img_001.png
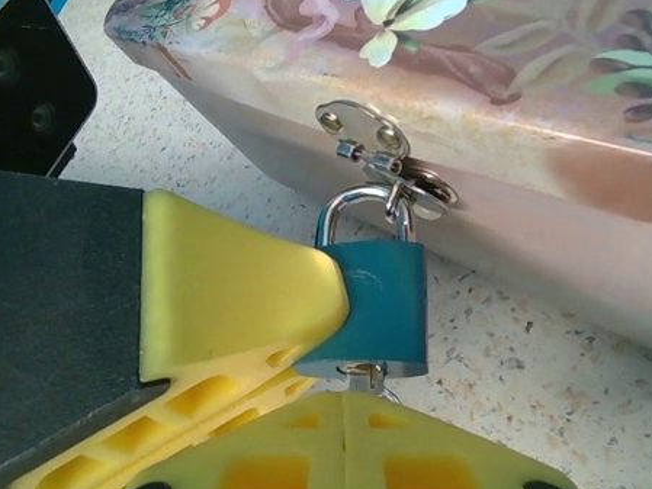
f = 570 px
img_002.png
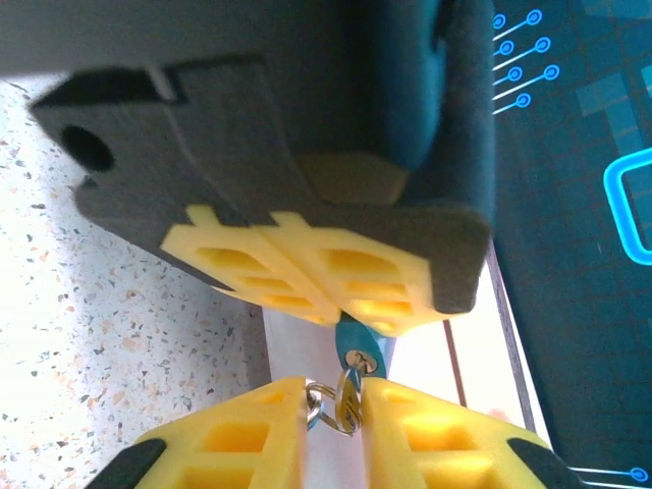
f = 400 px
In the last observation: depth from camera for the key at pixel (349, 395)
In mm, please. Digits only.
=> 89
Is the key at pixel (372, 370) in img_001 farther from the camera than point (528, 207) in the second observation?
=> no
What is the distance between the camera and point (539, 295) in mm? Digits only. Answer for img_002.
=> 545
